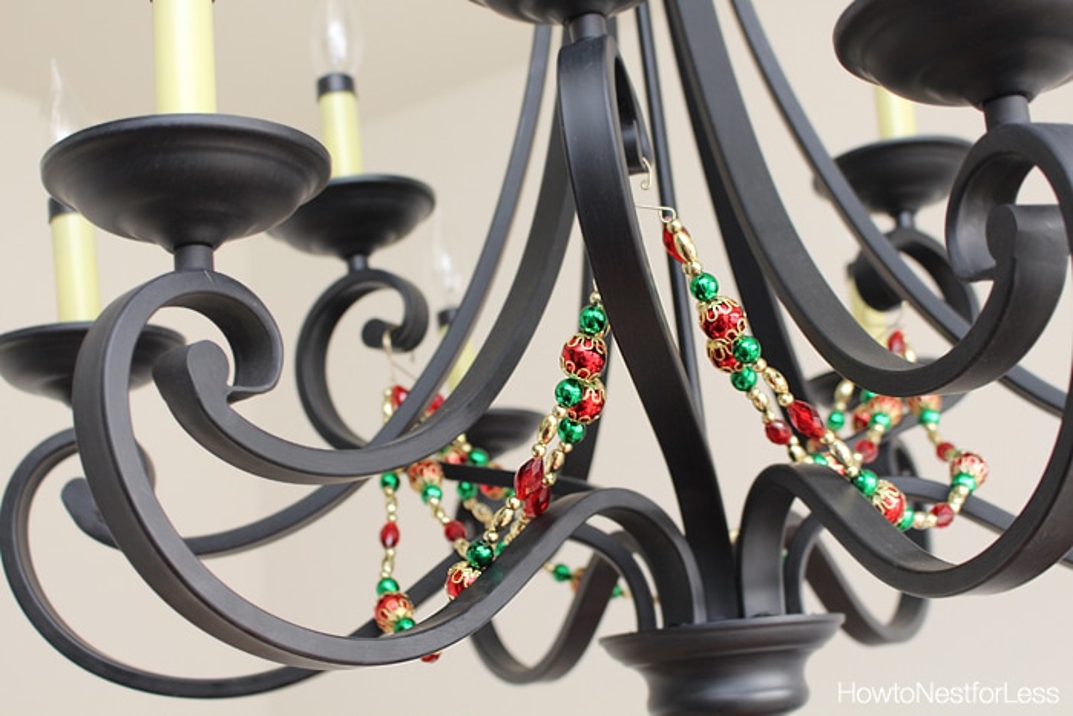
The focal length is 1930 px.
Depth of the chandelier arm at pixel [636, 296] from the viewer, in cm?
Estimated at 82.0 centimeters.

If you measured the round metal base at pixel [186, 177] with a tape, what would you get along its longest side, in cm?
My estimate is 11.8 centimeters.

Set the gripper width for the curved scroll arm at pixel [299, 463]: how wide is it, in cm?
I'd say 25.9 centimeters.

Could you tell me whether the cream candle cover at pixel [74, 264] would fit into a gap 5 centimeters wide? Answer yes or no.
yes

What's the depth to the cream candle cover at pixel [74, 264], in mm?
Estimated at 1044 millimeters.

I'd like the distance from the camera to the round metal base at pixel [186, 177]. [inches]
Close to 31.3 inches.

